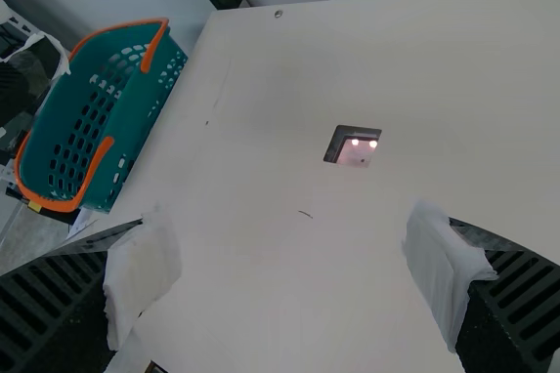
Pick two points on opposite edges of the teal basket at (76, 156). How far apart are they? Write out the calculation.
Actual size ≈ 37.8 cm
Edge pixels: (50, 208), (145, 20)
Size in the image = sqrt((145 - 50)^2 + (208 - 20)^2) = 211 px
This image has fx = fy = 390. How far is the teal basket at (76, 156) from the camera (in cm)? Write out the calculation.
Depth = focal length * actual size / size in the image = 390 * 37.8 / 211 = 69.9 cm
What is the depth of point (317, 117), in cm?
48.8
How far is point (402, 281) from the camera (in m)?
0.373
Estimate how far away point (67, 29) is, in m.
1.107
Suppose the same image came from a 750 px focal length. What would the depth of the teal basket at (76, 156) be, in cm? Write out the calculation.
Depth = focal length * actual size / size in the image = 750 * 37.8 / 211 = 134.4 cm
